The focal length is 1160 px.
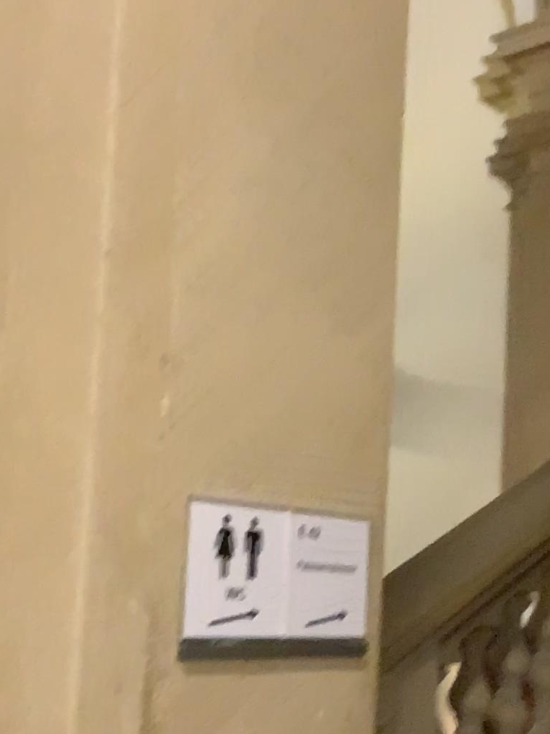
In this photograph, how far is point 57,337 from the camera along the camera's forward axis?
179 centimetres

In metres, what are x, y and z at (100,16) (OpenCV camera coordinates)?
(-0.28, -0.55, 1.91)

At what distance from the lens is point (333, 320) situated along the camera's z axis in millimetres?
2018

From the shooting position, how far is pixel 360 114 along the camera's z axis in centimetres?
212

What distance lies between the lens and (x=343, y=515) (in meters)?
1.99

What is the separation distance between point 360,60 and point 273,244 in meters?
0.44

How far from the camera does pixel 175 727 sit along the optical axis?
168cm

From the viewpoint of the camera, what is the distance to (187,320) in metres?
1.78

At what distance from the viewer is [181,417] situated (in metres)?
1.75

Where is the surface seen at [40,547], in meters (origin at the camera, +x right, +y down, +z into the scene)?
(-0.35, 0.27, 1.73)

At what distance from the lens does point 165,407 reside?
1740mm

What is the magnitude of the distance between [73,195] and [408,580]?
1517 millimetres

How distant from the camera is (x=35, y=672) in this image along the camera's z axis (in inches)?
67.0

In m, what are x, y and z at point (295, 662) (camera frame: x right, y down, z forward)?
(0.03, 0.48, 1.86)
